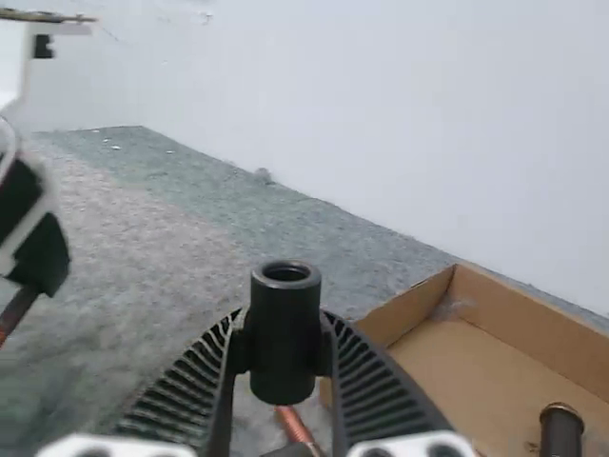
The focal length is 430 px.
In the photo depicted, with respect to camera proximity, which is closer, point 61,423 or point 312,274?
point 312,274

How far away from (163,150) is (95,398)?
0.426 metres

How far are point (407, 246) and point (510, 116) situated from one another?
15.0 centimetres

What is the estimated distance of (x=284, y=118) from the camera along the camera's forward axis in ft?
1.699

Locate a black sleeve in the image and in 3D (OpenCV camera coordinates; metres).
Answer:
(284, 328), at (-0.004, 0.026, 0.108)

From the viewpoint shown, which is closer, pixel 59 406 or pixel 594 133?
pixel 59 406

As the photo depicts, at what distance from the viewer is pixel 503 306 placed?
1.001ft

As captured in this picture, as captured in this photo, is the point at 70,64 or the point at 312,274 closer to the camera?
the point at 312,274

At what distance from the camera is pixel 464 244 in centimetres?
44.3

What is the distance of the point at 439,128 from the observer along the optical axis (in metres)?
0.426

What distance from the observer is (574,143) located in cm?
36.7

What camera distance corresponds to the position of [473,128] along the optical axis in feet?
1.340

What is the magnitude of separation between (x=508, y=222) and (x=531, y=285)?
6.5 centimetres

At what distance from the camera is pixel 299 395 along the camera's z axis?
120 millimetres

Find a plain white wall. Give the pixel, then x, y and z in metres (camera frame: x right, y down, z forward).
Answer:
(381, 114), at (0.085, -0.117, 0.454)

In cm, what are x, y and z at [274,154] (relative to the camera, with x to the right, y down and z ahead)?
(-3.3, -8.9, 53.9)

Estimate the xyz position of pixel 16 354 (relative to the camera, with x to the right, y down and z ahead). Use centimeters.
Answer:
(-15.3, 6.9, 23.1)

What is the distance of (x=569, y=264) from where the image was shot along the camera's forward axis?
39.4cm

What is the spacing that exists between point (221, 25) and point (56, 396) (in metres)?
0.464
